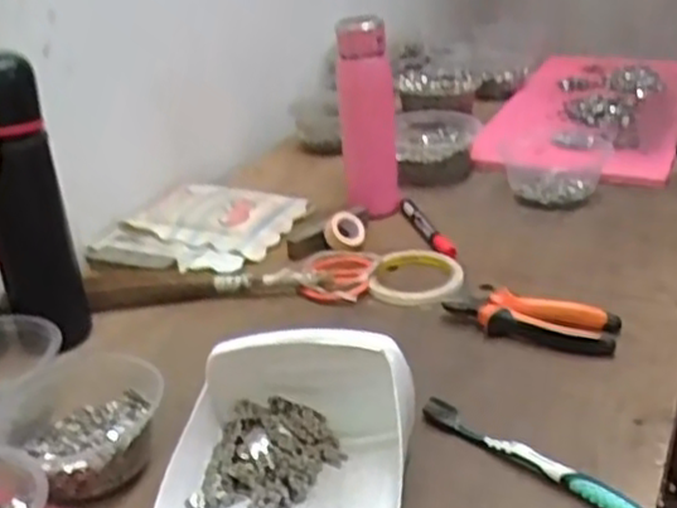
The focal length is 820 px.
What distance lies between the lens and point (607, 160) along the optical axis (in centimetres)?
99.3

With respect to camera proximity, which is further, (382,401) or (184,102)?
(184,102)

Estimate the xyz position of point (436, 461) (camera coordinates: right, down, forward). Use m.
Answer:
(0.069, 0.145, 0.572)

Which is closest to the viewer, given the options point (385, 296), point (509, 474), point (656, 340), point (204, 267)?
point (509, 474)

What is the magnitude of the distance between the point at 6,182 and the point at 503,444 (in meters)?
0.44

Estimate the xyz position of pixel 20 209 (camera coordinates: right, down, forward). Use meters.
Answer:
(-0.264, -0.037, 0.689)

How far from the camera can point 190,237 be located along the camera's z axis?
89.2cm

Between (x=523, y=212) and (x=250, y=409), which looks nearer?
(x=250, y=409)

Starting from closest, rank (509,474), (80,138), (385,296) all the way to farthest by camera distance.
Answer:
1. (509,474)
2. (385,296)
3. (80,138)

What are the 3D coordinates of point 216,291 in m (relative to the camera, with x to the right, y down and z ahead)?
(-0.118, 0.036, 0.798)

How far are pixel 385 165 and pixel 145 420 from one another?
0.48 metres

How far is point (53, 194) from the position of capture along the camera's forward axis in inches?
27.57

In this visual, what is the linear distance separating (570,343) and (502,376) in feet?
0.25

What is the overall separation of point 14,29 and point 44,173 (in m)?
0.20

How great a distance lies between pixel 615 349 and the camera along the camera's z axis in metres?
0.67

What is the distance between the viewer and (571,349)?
672mm

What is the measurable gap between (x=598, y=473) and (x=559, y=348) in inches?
5.89

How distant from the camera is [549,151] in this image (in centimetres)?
101.0

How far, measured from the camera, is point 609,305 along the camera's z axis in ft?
2.41

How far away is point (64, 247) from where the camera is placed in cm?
72.2

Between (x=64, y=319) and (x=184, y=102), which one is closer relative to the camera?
(x=64, y=319)

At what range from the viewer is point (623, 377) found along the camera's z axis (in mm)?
640

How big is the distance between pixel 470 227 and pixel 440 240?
5.2cm
